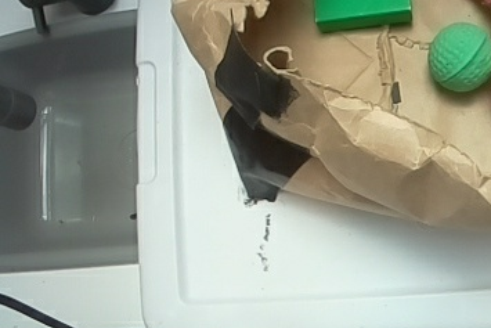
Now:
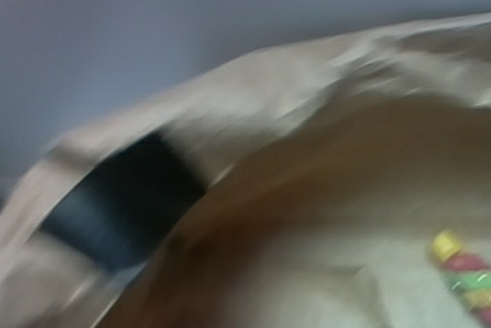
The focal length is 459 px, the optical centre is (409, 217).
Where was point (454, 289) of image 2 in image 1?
out of view
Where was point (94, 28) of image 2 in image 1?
out of view
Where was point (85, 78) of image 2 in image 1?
out of view
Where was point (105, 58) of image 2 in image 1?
out of view
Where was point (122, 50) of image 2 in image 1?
out of view
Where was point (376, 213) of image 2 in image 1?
out of view
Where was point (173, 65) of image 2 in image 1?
out of view
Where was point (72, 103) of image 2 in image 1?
out of view
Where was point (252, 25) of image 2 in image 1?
out of view
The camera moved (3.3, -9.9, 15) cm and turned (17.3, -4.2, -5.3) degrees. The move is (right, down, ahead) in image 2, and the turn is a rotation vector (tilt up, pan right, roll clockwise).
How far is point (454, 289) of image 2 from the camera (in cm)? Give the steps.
In image 1: out of view, so can't triangulate
Estimated depth: about 18.6 cm
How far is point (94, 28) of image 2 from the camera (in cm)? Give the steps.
In image 1: out of view, so can't triangulate
Estimated depth: about 20.8 cm
